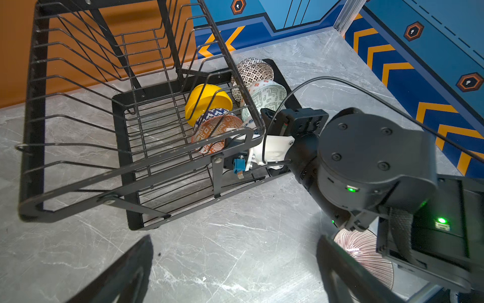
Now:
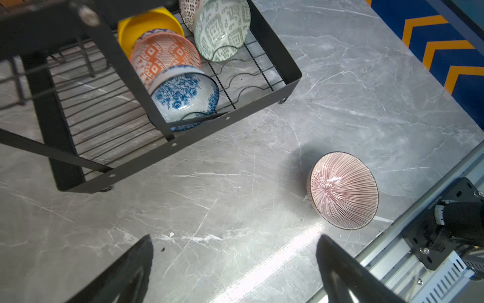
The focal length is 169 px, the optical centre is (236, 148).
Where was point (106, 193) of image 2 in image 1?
[154, 232]
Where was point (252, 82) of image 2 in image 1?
hidden
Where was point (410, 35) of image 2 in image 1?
[423, 115]
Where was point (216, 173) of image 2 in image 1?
[246, 226]
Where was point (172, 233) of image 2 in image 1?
[204, 278]
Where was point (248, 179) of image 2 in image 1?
[274, 236]
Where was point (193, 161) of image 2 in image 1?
[227, 212]
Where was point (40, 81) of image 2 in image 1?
[121, 135]
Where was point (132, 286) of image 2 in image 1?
on the gripper
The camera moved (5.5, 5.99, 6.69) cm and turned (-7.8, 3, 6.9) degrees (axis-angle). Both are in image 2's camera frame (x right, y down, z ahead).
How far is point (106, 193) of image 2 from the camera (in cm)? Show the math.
Match in image 1: (154, 232)
Lens distortion: small, but non-square pixels can throw off triangulation
Depth: about 29.1 cm
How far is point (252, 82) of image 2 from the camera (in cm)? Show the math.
Match in image 1: hidden, so can't triangulate
Depth: about 36.7 cm
